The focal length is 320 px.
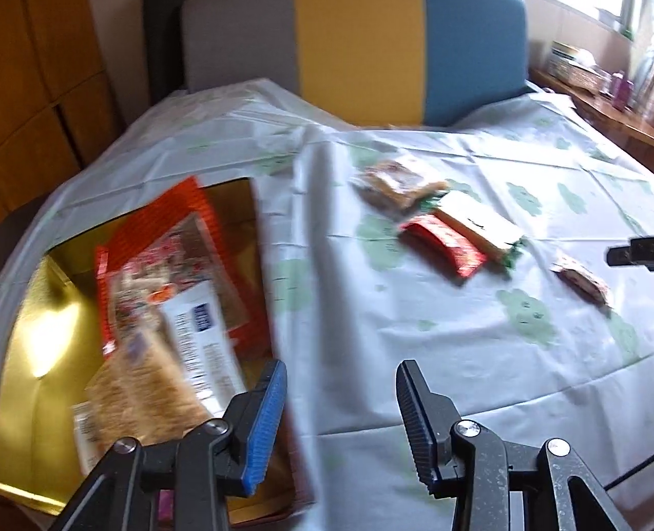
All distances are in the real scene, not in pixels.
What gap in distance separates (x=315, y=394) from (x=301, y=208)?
7.53 inches

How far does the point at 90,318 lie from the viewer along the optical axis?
0.255 meters

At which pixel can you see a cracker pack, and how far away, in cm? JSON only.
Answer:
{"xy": [148, 388], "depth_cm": 14.8}

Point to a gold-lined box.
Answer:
(35,352)

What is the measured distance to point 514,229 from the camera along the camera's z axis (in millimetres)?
271

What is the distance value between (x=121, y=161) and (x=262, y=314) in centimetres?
49.9

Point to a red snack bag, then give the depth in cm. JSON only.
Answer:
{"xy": [168, 254], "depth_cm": 26.4}

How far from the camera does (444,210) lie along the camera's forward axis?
0.950 feet

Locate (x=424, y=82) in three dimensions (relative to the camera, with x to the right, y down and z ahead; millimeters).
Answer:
(288, -561, 812)

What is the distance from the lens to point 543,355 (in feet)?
0.650

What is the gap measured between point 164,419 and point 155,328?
0.103 m

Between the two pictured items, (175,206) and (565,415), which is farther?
(175,206)

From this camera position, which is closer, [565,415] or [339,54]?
[565,415]

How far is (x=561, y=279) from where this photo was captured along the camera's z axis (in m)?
0.249

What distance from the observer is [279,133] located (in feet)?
1.535

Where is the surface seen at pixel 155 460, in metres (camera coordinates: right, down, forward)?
(-0.047, 0.051, 0.063)

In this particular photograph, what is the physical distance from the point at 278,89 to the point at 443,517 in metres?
0.915

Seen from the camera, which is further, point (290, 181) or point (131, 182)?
point (131, 182)

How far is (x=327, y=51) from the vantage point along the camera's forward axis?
2.529 ft

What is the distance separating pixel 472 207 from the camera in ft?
0.961
